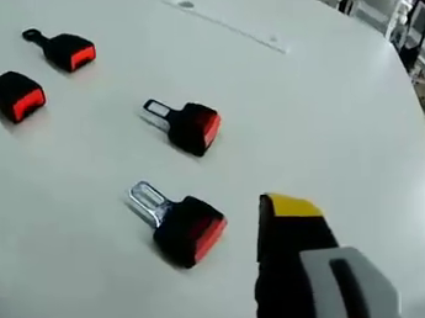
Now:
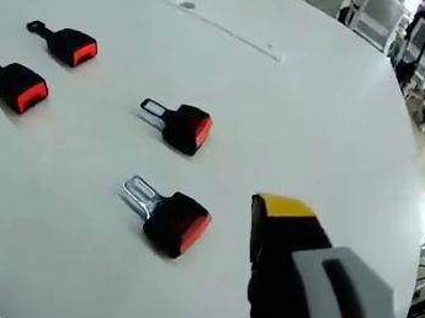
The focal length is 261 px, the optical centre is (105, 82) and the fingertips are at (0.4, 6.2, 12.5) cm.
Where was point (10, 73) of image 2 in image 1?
[6, 81]
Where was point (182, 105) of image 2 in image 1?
[188, 103]
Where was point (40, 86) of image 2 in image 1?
[36, 93]
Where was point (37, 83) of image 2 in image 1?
[34, 90]
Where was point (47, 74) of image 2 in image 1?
[44, 81]
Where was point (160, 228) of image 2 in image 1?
[172, 236]
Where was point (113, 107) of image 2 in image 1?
[115, 111]
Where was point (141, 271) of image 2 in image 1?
[152, 282]
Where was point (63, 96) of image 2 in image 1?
[62, 102]
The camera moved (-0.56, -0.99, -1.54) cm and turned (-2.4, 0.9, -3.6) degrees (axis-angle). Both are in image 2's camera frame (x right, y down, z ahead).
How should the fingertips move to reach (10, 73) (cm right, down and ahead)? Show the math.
Same point in image 1: (6, 81)
Lens distortion: small
Without the rotation = (6, 81) rotated by (2.4, -0.9, 3.6) degrees = (2, 64)
Disparity in y = 64 − 73 = -9 px, too small to triangulate
Depth by eye ≈ 31.8 cm
Right of the camera ≈ -12.2 cm
Down from the camera ≈ -1.2 cm
From the fingertips = (right, down, depth) − fingertips = (-12.2, -1.2, 31.8) − (0.4, 6.2, 12.5) = (-12.6, -7.4, 19.3) cm
Between the fingers? no
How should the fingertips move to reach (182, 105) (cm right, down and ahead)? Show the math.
Same point in image 1: (188, 103)
Lens distortion: small
Without the rotation = (188, 103) rotated by (2.4, -0.9, 3.6) degrees = (182, 97)
Disparity in y = 97 − 105 = -8 px, too small to triangulate
Depth by eye ≈ 29.7 cm
Right of the camera ≈ 9.0 cm
Down from the camera ≈ 2.7 cm
From the fingertips = (right, down, depth) − fingertips = (9.0, 2.7, 29.7) − (0.4, 6.2, 12.5) = (8.6, -3.5, 17.2) cm
Between the fingers? no
